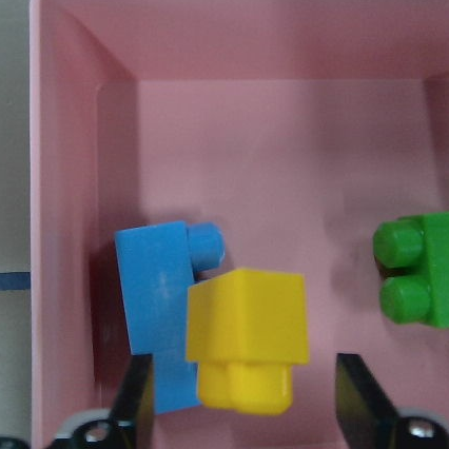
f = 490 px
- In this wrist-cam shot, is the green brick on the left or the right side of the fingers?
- right
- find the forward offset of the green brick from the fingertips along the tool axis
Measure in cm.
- 11.0 cm
